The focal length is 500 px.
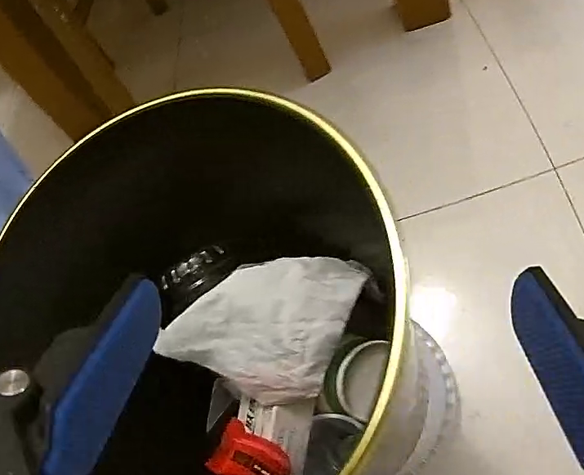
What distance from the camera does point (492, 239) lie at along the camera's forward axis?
2.011 feet

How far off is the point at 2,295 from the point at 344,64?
2.362ft

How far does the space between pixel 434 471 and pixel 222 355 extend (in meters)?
0.360

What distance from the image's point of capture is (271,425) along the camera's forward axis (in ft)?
0.928

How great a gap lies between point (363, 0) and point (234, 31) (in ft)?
0.937

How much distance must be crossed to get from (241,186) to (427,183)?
0.443 meters

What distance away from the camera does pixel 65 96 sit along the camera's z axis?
88.5cm

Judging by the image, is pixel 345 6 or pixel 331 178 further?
pixel 345 6

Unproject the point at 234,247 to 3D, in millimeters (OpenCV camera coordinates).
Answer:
(-39, 7, 338)

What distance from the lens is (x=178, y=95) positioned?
0.854 feet

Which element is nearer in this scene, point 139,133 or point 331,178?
point 331,178

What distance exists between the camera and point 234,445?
26.5 cm

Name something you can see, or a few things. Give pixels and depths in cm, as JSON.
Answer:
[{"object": "red packet", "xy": [251, 464], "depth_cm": 26.0}, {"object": "bin", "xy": [377, 207], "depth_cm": 19.0}]

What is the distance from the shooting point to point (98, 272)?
1.065 ft

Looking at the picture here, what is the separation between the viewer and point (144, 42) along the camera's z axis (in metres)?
1.113

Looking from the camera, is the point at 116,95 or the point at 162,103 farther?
the point at 116,95

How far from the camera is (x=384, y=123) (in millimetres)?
757

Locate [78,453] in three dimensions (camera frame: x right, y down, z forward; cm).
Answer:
(-3.7, 3.9, 7.6)
